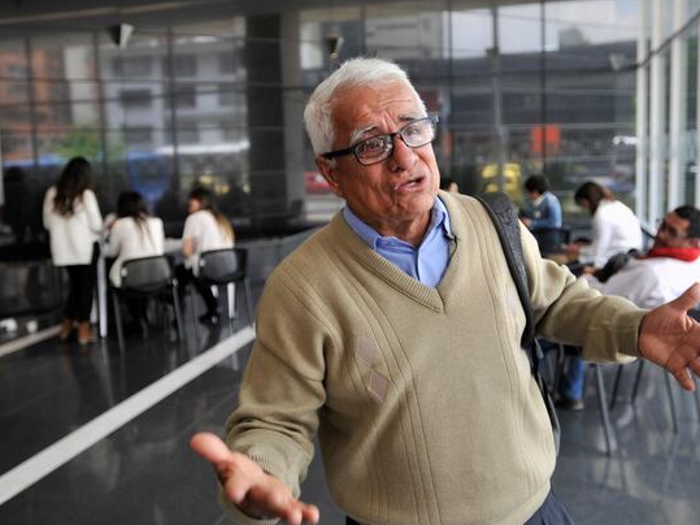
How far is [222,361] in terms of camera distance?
5589mm

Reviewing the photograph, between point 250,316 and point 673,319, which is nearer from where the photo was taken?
point 673,319

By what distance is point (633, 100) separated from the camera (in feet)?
44.3

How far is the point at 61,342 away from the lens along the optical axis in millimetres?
6325

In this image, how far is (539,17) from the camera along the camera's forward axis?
41.8 feet

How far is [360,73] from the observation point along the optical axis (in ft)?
4.18

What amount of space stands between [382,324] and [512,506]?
1.42 feet

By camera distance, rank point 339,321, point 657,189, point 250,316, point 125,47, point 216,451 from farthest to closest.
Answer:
point 657,189 > point 125,47 > point 250,316 > point 339,321 > point 216,451

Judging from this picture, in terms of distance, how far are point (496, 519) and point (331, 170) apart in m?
0.71

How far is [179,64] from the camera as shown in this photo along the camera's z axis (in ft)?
33.1

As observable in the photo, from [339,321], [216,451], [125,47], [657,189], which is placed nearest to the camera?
[216,451]

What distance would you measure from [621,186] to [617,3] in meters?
3.43

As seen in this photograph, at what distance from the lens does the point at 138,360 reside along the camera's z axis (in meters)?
5.64

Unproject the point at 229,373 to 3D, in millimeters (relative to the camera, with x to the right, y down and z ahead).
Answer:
(-913, 837, 5277)

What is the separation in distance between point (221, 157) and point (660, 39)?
7.33m

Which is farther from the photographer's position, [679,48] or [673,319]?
[679,48]

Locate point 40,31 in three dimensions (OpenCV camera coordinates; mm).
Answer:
(-3926, -2927, 8666)

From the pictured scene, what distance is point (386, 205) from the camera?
4.21 ft

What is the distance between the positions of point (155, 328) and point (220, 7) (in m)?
5.61

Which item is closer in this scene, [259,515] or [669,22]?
[259,515]

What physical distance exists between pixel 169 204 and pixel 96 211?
12.7 feet

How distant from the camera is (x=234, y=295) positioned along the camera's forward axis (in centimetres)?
735

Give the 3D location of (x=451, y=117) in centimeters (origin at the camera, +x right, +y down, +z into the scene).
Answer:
(185, -265, 1280)
